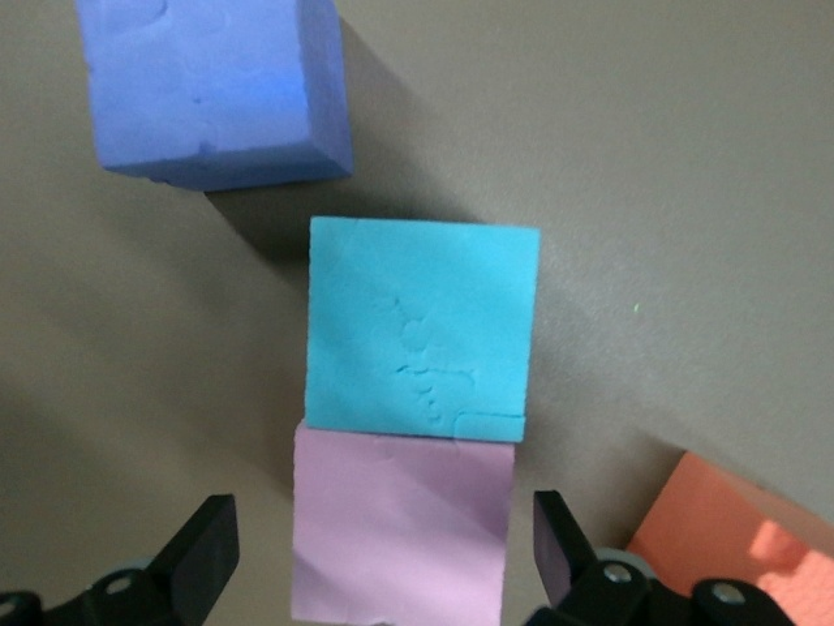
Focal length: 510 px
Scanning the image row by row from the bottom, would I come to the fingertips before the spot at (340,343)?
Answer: Yes.
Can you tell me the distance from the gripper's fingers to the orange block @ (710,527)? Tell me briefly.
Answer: The straight-line distance between the gripper tips and the orange block @ (710,527) is 105 millimetres.
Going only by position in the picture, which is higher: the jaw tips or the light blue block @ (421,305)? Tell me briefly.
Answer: The light blue block @ (421,305) is higher in the picture.
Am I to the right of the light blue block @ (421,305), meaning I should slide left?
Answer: No
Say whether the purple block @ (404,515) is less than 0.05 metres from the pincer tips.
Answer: Yes
